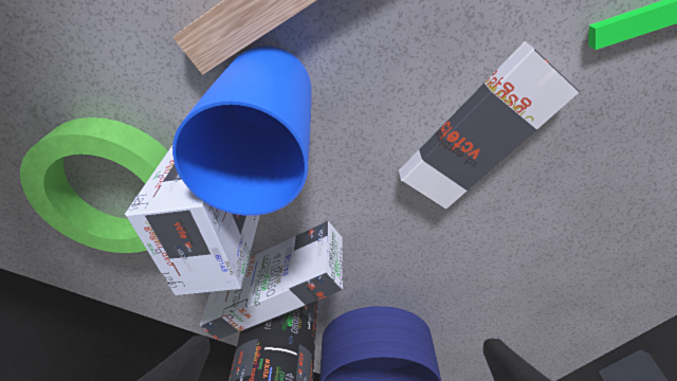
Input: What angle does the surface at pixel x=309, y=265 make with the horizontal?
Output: 90 degrees.
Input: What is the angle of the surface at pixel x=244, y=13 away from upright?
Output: 90 degrees.
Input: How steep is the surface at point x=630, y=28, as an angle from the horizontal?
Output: 0 degrees.
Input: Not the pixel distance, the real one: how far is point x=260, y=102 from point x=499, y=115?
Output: 15.8 centimetres.
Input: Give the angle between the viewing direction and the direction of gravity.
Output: 36 degrees.
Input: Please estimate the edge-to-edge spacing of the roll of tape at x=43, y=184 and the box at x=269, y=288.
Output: 6.4 centimetres.
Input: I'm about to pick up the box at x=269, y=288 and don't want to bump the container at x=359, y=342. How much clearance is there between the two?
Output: 8.8 centimetres.
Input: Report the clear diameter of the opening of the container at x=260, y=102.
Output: 5.9 centimetres.
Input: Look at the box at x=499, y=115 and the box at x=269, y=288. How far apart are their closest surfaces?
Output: 7.2 centimetres.
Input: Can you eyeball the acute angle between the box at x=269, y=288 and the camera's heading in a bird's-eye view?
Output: 58 degrees.
